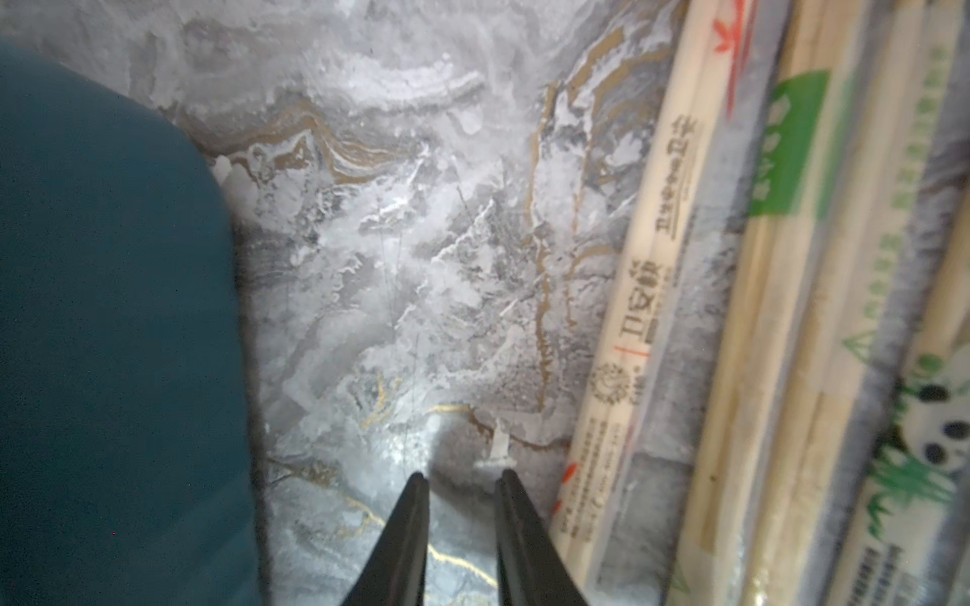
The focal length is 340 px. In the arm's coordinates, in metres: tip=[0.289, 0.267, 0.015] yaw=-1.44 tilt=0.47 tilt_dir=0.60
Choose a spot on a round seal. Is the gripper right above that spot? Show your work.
Round seal: pixel (612, 386)
Going straight down, the gripper lands at: (472, 481)
Error right in the picture ≈ 0.037 m
Error up in the picture ≈ 0.030 m
Picture right, in the arm's axes = (cos(yaw), sin(yaw)) = (cos(-1.44), sin(-1.44)) = (0.130, -0.991)
Picture up, in the arm's axes = (-sin(yaw), cos(yaw)) = (0.991, 0.130)
Move = error right * picture right + error up * picture up = 0.037 * (0.130, -0.991) + 0.030 * (0.991, 0.130) = (0.035, -0.033) m
New position = tip + move = (0.289, 0.267) + (0.035, -0.033) = (0.324, 0.234) m
Distance to move = sqrt(0.035^2 + (-0.033)^2) = 0.048 m
Lined up (within 0.02 m)? 0.048 >= 0.02, so no
